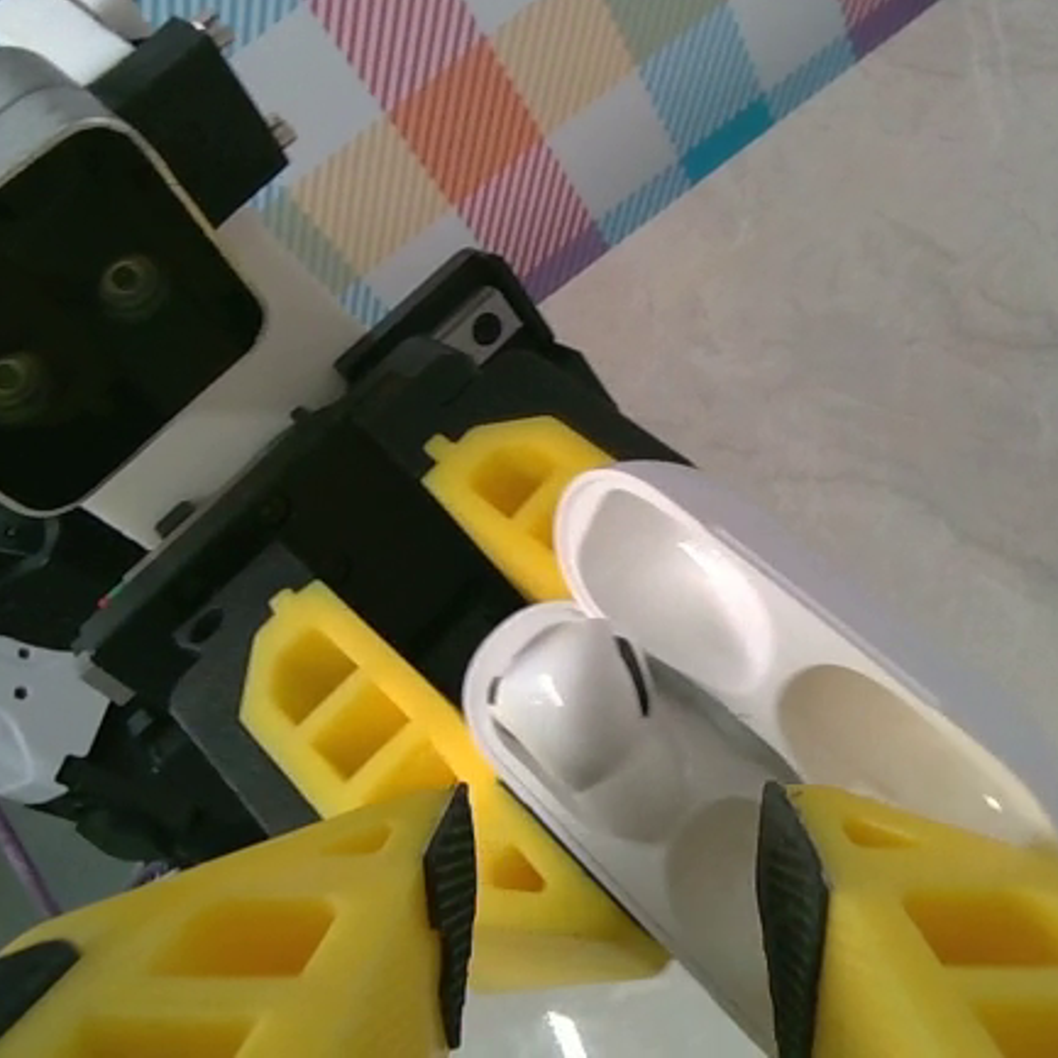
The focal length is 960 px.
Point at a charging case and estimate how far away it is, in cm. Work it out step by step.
Location: (744, 619)
Edge pixels: (600, 881), (878, 609)
Size in pixels = sqrt((878 - 600)**2 + (881 - 609)**2) = 389 px
Physical size ~ 4.0 cm
Depth = focal length * physical size / size in pixels = 960 * 4.0 / 389 = 9.9 cm
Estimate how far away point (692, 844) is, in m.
0.10
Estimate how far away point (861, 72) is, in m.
0.72
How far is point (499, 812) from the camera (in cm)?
10.9
